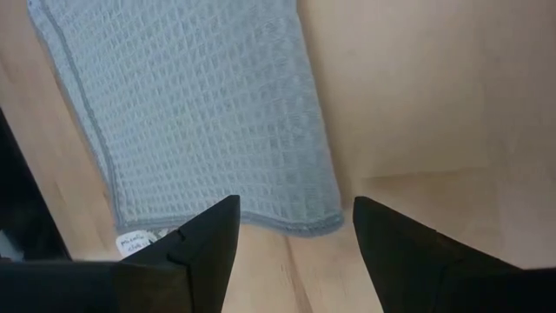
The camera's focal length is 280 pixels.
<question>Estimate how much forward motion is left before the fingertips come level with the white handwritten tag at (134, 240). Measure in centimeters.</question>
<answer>Around 11.1 cm</answer>
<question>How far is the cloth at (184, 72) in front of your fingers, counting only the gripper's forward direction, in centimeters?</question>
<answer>Around 6.8 cm</answer>
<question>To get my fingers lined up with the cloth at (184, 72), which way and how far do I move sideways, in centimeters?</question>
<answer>6.2 cm to the left</answer>
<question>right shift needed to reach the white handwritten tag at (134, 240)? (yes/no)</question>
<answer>No</answer>
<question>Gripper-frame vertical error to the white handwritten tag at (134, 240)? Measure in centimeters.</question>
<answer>10.0 cm down</answer>
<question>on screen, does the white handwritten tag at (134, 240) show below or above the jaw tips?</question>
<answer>Below</answer>
